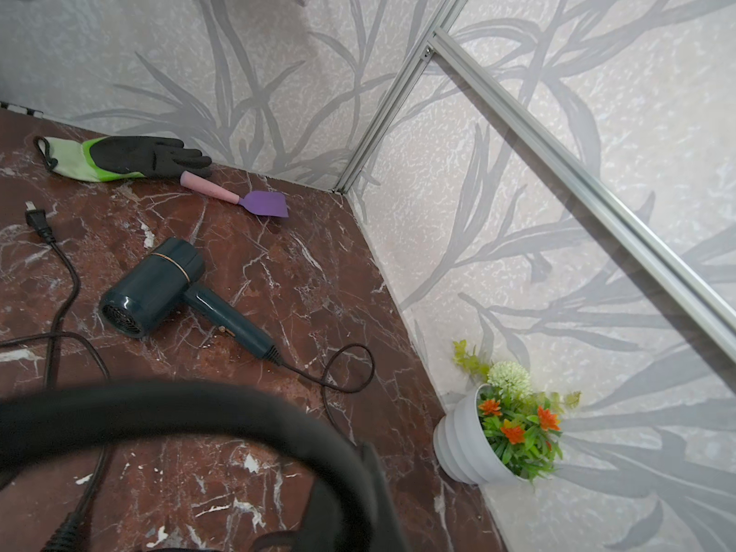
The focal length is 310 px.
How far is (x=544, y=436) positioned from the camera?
41.0 centimetres

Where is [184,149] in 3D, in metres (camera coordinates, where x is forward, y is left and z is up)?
(0.570, 0.353, 0.226)

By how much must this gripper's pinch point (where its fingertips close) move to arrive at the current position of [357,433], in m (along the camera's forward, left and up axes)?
(0.369, 0.011, -0.169)

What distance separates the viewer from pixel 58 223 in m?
0.384

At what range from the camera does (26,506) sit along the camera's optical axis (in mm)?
241

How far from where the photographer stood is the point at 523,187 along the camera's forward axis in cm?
54.7

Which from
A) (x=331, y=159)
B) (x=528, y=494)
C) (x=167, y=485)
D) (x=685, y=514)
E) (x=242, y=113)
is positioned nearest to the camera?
(x=167, y=485)

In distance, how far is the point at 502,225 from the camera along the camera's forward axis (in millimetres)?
572

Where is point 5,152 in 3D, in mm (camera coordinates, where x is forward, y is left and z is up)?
(394, 505, 160)

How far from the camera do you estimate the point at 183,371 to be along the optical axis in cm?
37.2

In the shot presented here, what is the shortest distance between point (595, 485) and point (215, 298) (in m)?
0.583

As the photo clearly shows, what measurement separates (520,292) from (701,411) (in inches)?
9.29

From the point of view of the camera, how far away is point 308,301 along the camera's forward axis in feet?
1.833

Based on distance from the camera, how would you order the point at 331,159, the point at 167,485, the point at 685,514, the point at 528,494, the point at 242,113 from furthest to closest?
the point at 331,159 > the point at 242,113 > the point at 528,494 > the point at 685,514 > the point at 167,485

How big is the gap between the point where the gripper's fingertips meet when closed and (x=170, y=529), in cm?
32.2

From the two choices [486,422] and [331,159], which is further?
[331,159]

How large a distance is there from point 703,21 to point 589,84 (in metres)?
0.111

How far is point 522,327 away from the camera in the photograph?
0.539 m

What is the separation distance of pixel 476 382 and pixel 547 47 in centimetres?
53.8

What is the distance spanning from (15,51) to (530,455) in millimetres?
944

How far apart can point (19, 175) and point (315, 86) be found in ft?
1.744

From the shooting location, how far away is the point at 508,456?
0.424 m

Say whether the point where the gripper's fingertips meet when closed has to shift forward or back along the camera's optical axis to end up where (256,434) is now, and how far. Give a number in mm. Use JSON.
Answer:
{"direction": "back", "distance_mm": 52}

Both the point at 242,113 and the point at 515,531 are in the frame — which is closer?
the point at 515,531

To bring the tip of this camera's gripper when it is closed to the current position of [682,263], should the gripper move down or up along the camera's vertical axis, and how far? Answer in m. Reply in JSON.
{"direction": "up", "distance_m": 0.065}

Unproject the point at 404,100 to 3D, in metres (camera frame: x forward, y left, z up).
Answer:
(0.752, -0.083, 0.392)
